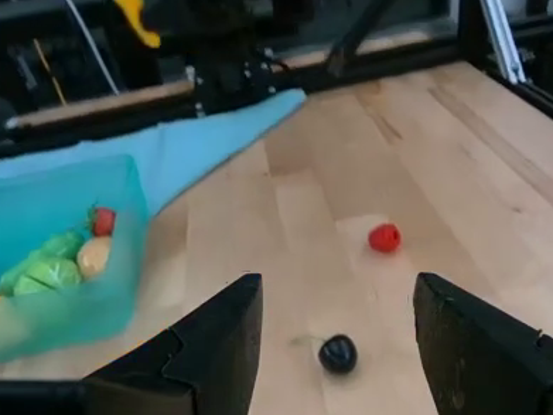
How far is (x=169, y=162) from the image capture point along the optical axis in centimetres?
56.5

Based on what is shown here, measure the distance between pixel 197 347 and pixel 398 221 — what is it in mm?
359

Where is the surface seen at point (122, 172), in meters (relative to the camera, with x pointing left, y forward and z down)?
(0.151, 0.459, -0.035)

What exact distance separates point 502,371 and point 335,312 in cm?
27.7

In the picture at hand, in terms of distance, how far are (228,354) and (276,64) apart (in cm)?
66.0

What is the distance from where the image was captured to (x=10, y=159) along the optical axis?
65.4 centimetres

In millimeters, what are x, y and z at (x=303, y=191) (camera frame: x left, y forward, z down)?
(-28, 471, -16)

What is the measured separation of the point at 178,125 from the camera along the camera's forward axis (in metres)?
0.637

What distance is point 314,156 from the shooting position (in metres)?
0.523

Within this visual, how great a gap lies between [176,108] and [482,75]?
0.437 m

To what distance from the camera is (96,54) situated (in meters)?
0.928

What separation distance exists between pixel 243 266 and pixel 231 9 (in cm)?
20.6

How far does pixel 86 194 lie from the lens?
475 millimetres

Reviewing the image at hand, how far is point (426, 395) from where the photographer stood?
0.272 m

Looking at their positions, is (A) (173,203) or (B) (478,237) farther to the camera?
(A) (173,203)

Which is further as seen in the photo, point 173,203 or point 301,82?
point 301,82

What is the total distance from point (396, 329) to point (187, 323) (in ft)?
0.867

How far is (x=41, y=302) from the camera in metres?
0.326

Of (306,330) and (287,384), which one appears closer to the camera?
(287,384)

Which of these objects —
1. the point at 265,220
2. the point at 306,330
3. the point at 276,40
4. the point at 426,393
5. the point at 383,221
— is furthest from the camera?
the point at 276,40

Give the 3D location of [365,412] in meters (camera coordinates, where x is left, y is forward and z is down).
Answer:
(-0.054, 0.271, 0.124)

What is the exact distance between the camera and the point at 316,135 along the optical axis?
1.849 ft

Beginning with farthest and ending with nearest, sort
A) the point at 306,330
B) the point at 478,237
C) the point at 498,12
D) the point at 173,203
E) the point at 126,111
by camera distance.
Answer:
the point at 126,111 > the point at 498,12 > the point at 173,203 > the point at 478,237 > the point at 306,330
